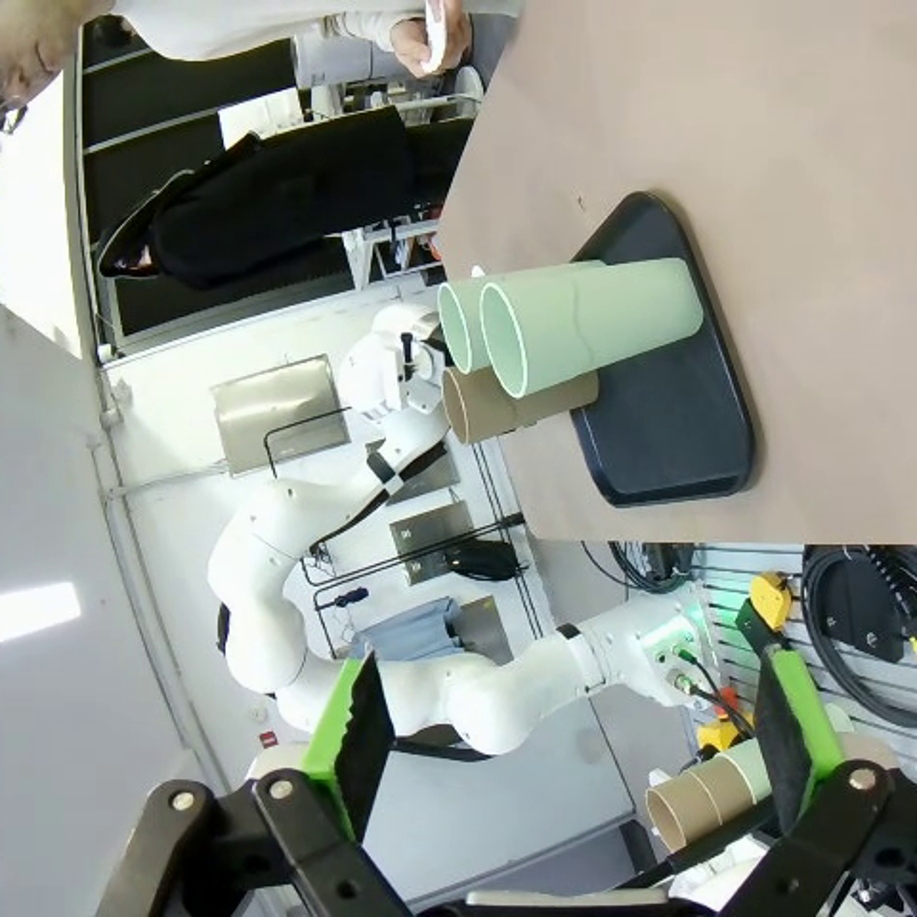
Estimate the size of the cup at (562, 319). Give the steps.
Real size ≈ 16.9 cm
Edges: (486, 345), (691, 277)
Size in pixels = √((691 − 486)² + (345 − 277)²) = 216 px
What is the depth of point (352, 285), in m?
4.220
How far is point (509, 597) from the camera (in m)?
4.253
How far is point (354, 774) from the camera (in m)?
0.110
